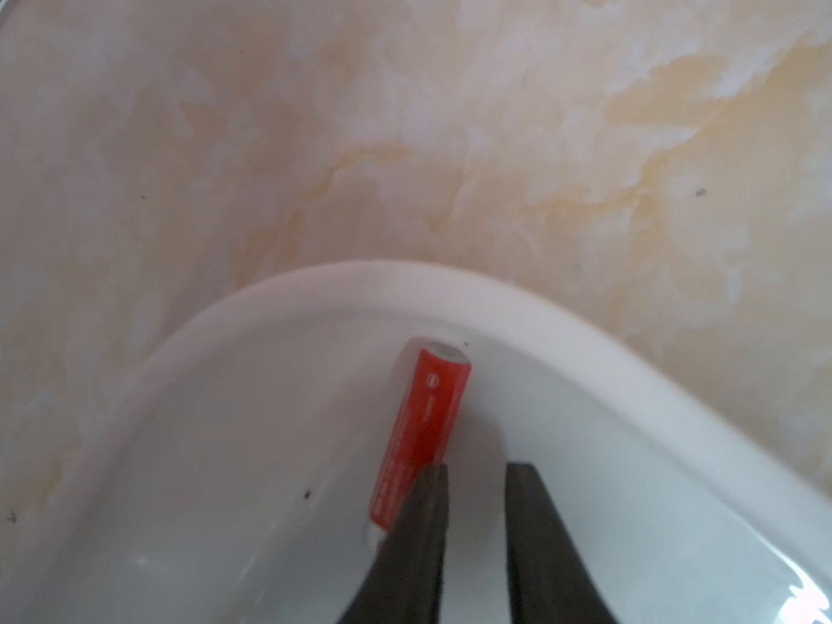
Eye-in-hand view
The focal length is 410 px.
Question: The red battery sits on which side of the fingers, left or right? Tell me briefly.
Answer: Left, judging by the image.

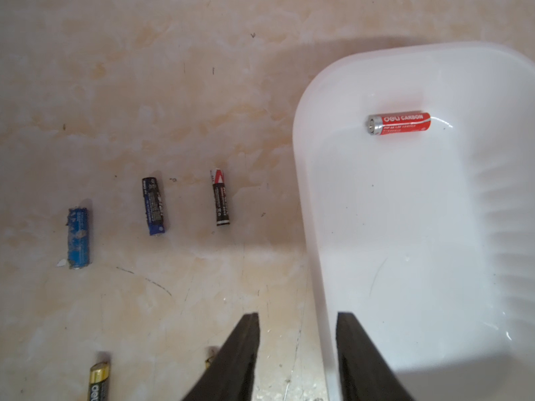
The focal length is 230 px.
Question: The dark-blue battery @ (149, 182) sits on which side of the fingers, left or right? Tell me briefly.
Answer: Left, judging by the image.

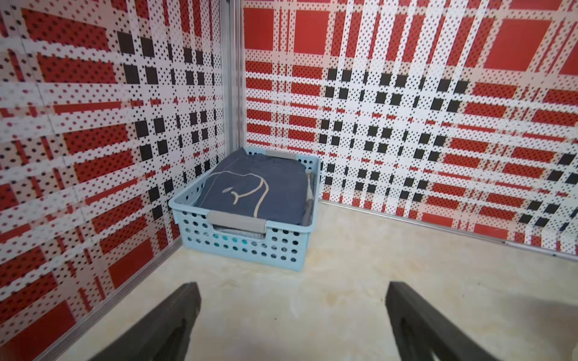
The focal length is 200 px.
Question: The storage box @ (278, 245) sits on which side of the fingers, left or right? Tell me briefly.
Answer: Left, judging by the image.

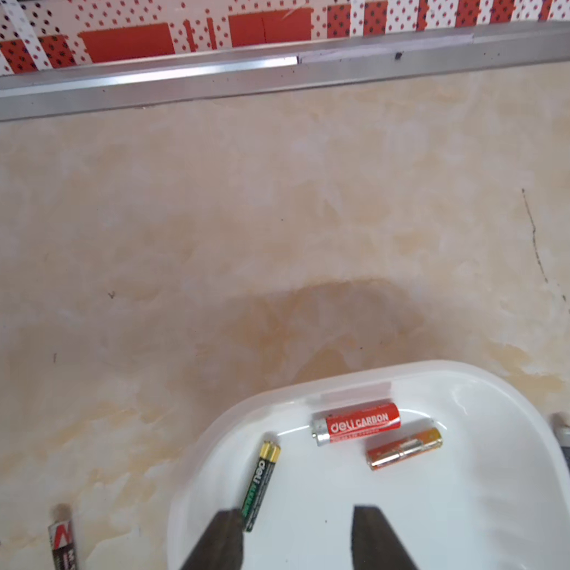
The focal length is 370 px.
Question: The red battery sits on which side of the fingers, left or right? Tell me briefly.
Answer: Right, judging by the image.

